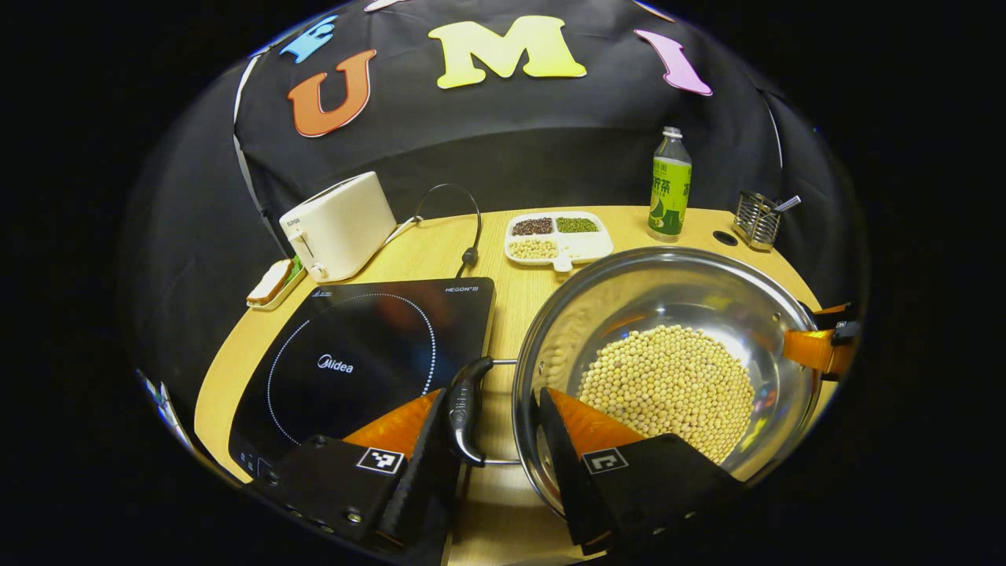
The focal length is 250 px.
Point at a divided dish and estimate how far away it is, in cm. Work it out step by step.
Position in the image: (558, 236)
Endpoints: (503, 244), (611, 240)
Span in pixels = √((611 - 503)² + (244 - 240)²) = 108 px
True span ≈ 15.1 cm
Depth = focal length × true span / span in pixels = 250 × 15.1 / 108 = 35.0 cm
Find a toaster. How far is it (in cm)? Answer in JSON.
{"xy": [340, 226], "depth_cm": 32.1}
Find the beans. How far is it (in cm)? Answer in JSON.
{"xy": [669, 386], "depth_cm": 15.5}
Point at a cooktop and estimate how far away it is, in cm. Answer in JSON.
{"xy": [361, 354], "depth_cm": 17.8}
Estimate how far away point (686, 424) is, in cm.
12.0
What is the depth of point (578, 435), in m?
0.087
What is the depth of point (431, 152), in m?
0.470
